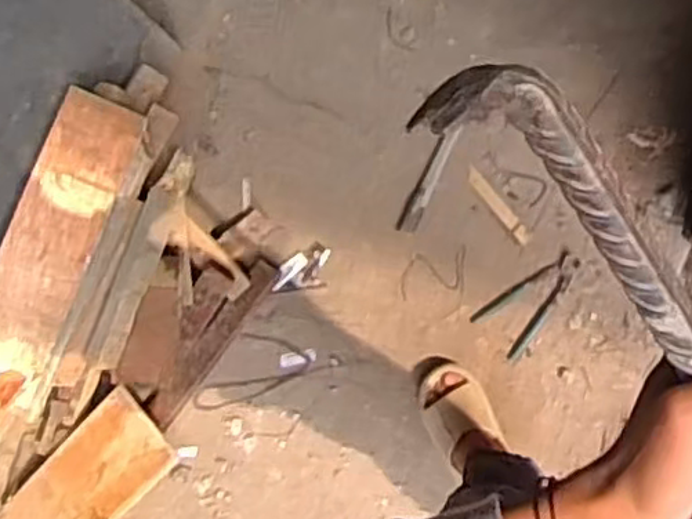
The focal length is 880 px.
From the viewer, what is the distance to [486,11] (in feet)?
5.913

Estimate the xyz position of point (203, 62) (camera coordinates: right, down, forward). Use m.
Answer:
(-0.294, -0.410, 1.835)

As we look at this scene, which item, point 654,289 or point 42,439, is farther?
point 42,439

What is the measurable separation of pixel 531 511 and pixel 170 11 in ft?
5.363

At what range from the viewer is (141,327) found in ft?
5.343

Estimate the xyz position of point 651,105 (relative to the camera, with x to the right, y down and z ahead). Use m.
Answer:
(0.613, -0.309, 1.740)

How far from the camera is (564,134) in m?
0.336

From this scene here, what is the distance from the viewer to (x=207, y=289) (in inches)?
67.34

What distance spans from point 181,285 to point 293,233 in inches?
10.50

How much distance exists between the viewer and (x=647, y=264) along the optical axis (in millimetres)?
372

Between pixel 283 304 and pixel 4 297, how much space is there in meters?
0.530

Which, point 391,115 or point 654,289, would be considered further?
point 391,115

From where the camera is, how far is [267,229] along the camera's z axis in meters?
1.802

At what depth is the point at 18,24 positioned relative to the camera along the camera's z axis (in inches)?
54.77

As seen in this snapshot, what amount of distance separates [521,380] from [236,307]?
22.58 inches

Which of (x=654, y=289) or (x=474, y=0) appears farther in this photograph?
(x=474, y=0)

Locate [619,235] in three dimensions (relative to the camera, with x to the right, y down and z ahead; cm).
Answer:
(11.4, -1.0, 36.2)

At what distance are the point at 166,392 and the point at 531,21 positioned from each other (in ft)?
3.390

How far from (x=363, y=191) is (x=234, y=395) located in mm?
482

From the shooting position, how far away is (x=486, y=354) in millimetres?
1681

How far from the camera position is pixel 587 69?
172.7 centimetres
